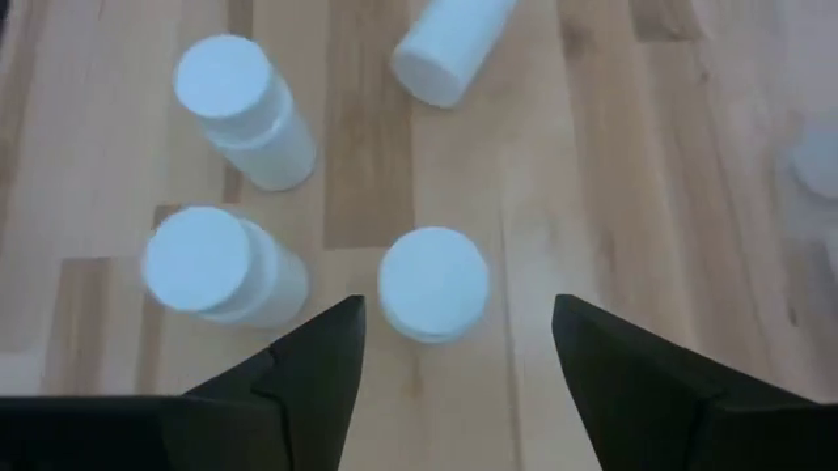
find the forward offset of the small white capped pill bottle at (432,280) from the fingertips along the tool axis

About 29 millimeters along the axis.

